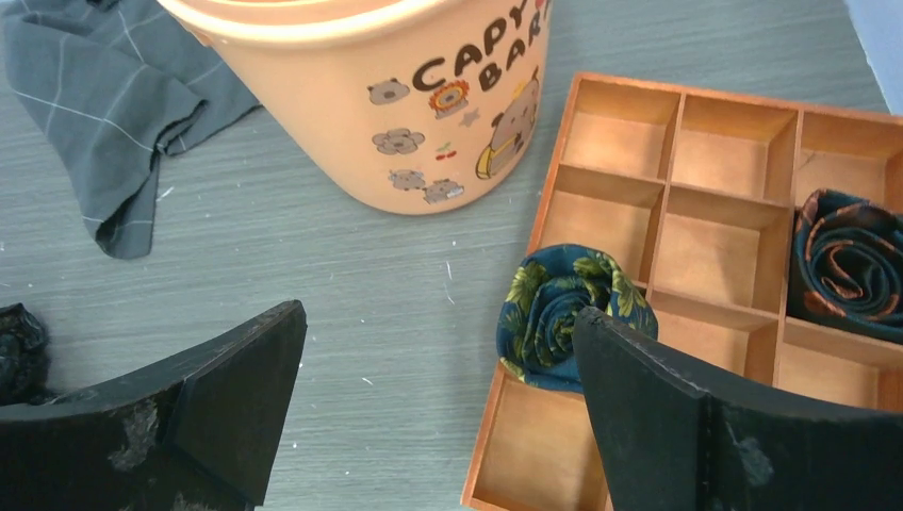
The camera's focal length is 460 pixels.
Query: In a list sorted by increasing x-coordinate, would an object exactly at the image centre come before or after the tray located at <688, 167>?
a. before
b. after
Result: a. before
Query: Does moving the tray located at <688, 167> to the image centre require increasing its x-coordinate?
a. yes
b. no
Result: b. no
